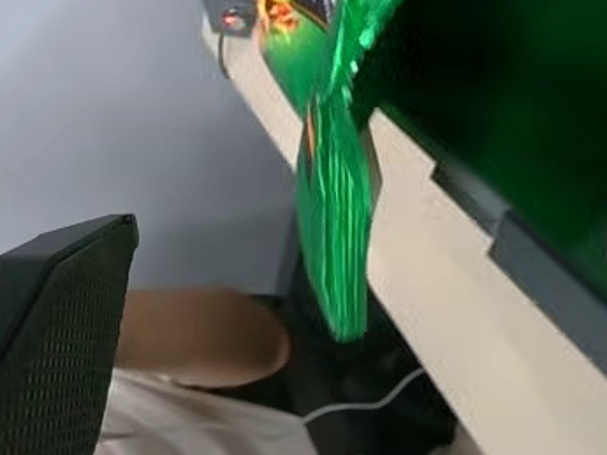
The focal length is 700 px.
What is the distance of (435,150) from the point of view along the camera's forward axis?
197 mm

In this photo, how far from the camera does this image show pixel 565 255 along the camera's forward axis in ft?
0.49

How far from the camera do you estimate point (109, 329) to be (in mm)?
92

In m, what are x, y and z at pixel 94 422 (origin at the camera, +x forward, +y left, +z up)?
(0.086, 0.025, -0.024)

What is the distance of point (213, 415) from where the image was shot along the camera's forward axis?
2.561 ft

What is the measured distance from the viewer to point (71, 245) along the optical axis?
8.2cm

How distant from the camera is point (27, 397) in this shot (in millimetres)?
68

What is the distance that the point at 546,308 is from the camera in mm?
154

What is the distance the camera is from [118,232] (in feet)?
0.31

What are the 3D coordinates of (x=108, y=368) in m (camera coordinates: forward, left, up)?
(0.092, 0.025, -0.018)

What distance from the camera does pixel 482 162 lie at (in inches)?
6.97

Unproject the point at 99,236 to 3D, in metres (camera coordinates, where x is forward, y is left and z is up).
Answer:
(0.091, 0.026, -0.001)
